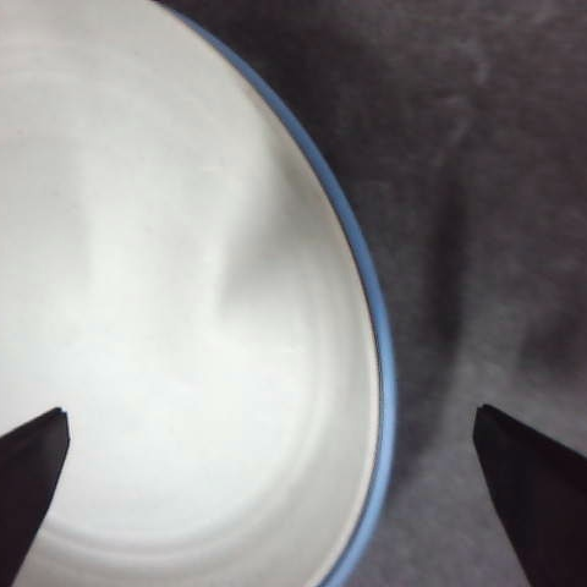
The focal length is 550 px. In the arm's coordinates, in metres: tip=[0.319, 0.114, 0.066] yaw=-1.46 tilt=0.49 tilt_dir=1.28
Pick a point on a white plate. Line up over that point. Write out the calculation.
White plate: pixel (114, 243)
Spot straight below the gripper: (326, 380)
Error right in the picture ~ -0.074 m
Error up in the picture ~ 0.033 m
Picture right, in the arm's axes = (cos(yaw), sin(yaw)) = (cos(-1.46), sin(-1.46)) = (0.111, -0.994)
Picture up, in the arm's axes = (-sin(yaw), cos(yaw)) = (0.994, 0.111)
Move = error right * picture right + error up * picture up = -0.074 * (0.111, -0.994) + 0.033 * (0.994, 0.111) = (0.025, 0.077) m
New position = tip + move = (0.319, 0.114) + (0.025, 0.077) = (0.344, 0.191) m
Length of the move = sqrt(0.025**2 + 0.077**2) = 0.081 m
Lined up before moving (within 0.02 m)? 0.081 >= 0.02, so no
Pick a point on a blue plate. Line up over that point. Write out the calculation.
Blue plate: pixel (365, 295)
Spot straight below the gripper: (326, 380)
Error right in the picture ~ 0.010 m
Error up in the picture ~ 0.025 m
Picture right, in the arm's axes = (cos(yaw), sin(yaw)) = (cos(-1.46), sin(-1.46)) = (0.111, -0.994)
Picture up, in the arm's axes = (-sin(yaw), cos(yaw)) = (0.994, 0.111)
Move = error right * picture right + error up * picture up = 0.010 * (0.111, -0.994) + 0.025 * (0.994, 0.111) = (0.026, -0.007) m
New position = tip + move = (0.319, 0.114) + (0.026, -0.007) = (0.345, 0.107) m
Length of the move = sqrt(0.026**2 + (-0.007)**2) = 0.027 m
Lined up before moving (within 0.02 m)? 0.027 >= 0.02, so no
